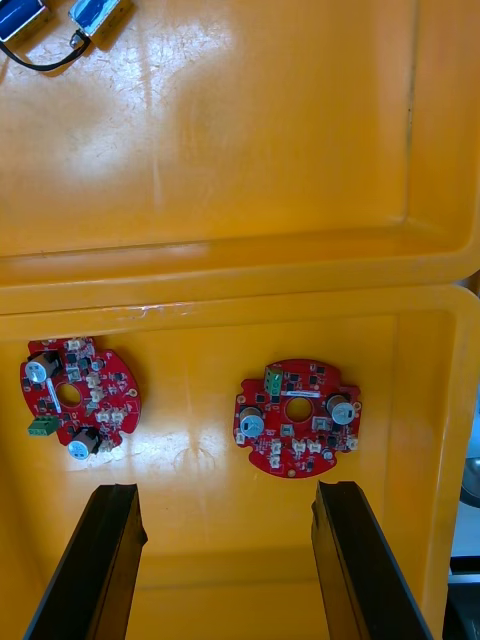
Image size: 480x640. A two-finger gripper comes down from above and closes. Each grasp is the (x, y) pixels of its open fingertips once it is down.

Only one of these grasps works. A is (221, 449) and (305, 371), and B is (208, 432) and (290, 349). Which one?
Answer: A

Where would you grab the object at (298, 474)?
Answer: [[310, 479], [344, 379]]

